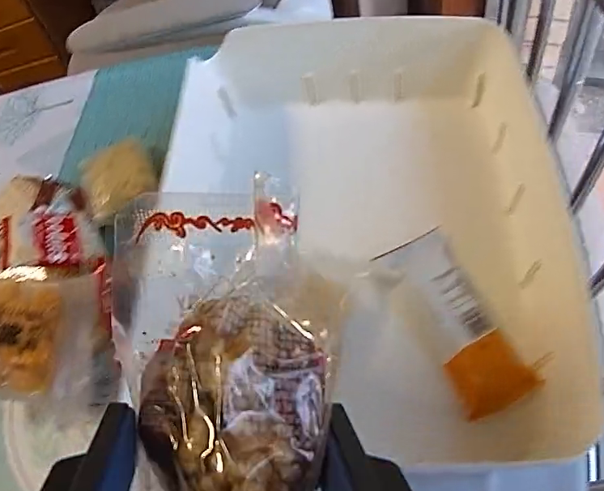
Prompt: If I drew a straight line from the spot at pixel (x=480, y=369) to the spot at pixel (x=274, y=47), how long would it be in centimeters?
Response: Straight-line distance, the spot at pixel (x=480, y=369) to the spot at pixel (x=274, y=47): 28.4 centimetres.

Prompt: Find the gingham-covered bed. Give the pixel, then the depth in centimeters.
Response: This image doesn't seem to have a gingham-covered bed in it.

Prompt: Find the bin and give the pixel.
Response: (x=531, y=151)

